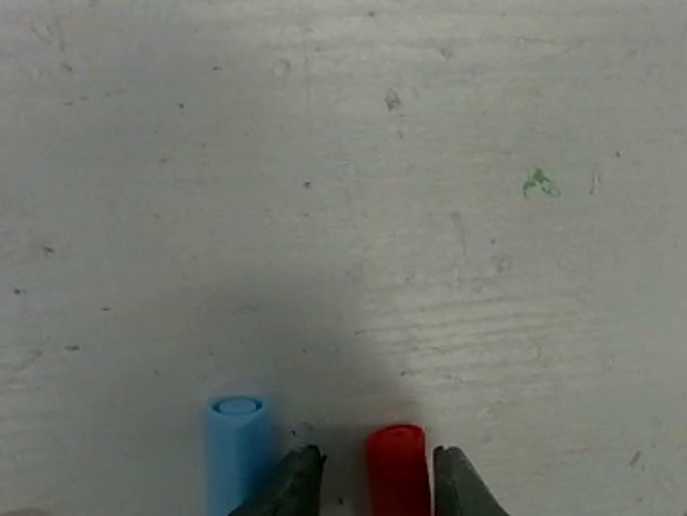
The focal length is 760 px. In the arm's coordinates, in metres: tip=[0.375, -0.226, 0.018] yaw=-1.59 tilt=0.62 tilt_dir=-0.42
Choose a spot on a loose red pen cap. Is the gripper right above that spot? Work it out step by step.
Loose red pen cap: pixel (402, 501)
Where the gripper would land: (386, 461)
Error right in the picture ≈ 0.002 m
Error up in the picture ≈ -0.008 m
Picture right, in the arm's axes = (cos(yaw), sin(yaw)) = (cos(-1.59), sin(-1.59)) = (-0.019, -1.000)
Picture up, in the arm's axes = (-sin(yaw), cos(yaw)) = (1.000, -0.019)
Move = error right · picture right + error up · picture up = 0.002 · (-0.019, -1.000) + (-0.008) · (1.000, -0.019) = (-0.008, -0.002) m
Goal = tip + move = (0.375, -0.226) + (-0.008, -0.002) = (0.367, -0.228) m
Distance to move = √((-0.008)² + (-0.002)²) = 0.008 m
Lined up (within 0.02 m)? 0.008 < 0.02, so yes
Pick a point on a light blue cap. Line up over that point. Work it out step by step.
Light blue cap: pixel (237, 447)
Where the gripper would land: (386, 461)
Error right in the picture ≈ -0.028 m
Error up in the picture ≈ 0.006 m
Picture right, in the arm's axes = (cos(yaw), sin(yaw)) = (cos(-1.59), sin(-1.59)) = (-0.019, -1.000)
Picture up, in the arm's axes = (-sin(yaw), cos(yaw)) = (1.000, -0.019)
Move = error right · picture right + error up · picture up = -0.028 · (-0.019, -1.000) + 0.006 · (1.000, -0.019) = (0.007, 0.028) m
Goal = tip + move = (0.375, -0.226) + (0.007, 0.028) = (0.382, -0.198) m
Distance to move = √(0.007² + 0.028²) = 0.029 m
Lined up to begin with (within 0.02 m)? 0.029 ≥ 0.02, so no
